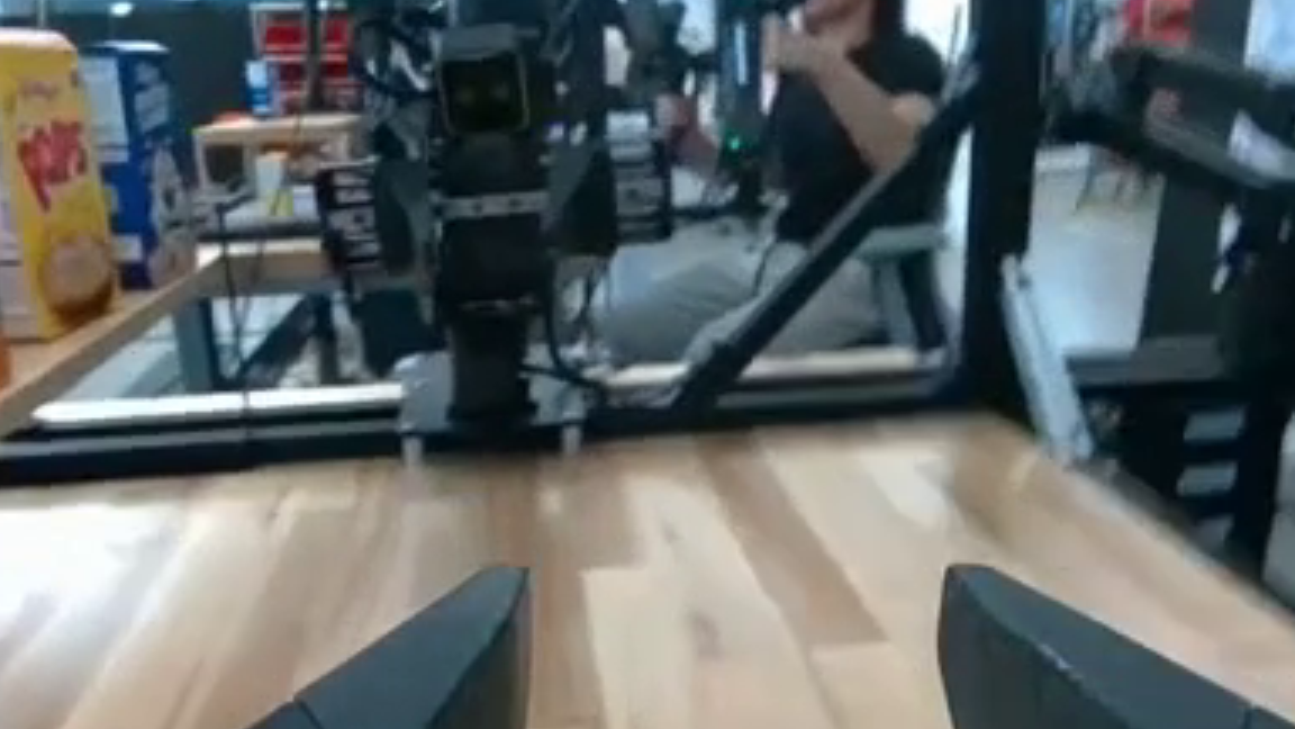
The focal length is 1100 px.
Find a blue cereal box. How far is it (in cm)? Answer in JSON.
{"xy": [146, 146], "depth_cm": 56.9}
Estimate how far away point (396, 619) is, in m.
0.53
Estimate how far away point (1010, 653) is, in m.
0.09
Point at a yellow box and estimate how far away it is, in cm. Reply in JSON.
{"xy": [48, 214], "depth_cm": 47.0}
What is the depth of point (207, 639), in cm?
51.7
